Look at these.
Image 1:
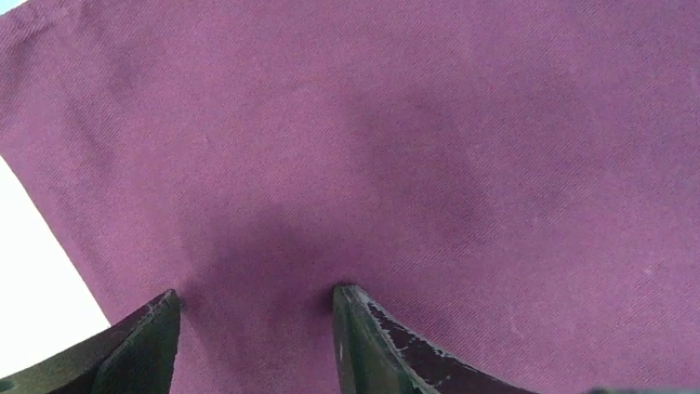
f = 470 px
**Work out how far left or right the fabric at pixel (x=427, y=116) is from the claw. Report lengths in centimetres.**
Right: 5.0 centimetres

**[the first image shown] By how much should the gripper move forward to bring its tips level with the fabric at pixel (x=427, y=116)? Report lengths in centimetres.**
3.5 centimetres

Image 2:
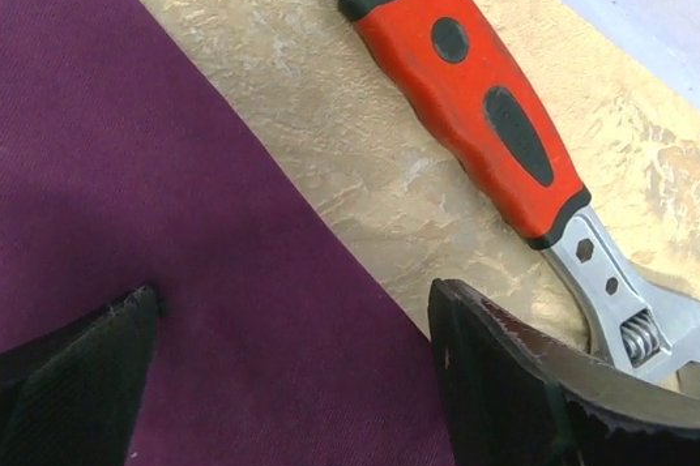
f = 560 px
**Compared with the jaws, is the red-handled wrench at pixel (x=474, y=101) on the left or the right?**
Right

